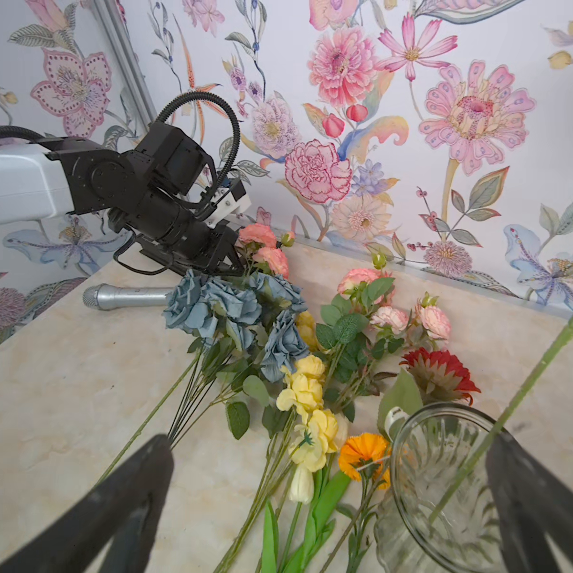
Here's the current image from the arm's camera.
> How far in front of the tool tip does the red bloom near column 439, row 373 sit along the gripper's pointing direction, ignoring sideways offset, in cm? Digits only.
27.3
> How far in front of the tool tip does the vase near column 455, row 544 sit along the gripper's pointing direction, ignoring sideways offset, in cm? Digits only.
5.4
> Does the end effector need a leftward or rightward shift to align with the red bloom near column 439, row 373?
right
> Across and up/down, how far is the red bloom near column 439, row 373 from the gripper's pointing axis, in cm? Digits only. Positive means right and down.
[+14.9, +21.8]
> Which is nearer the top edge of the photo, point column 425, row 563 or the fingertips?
the fingertips
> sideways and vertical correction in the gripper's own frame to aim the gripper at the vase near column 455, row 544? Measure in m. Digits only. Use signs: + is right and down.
[+0.084, +0.157]
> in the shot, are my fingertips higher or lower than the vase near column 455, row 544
higher
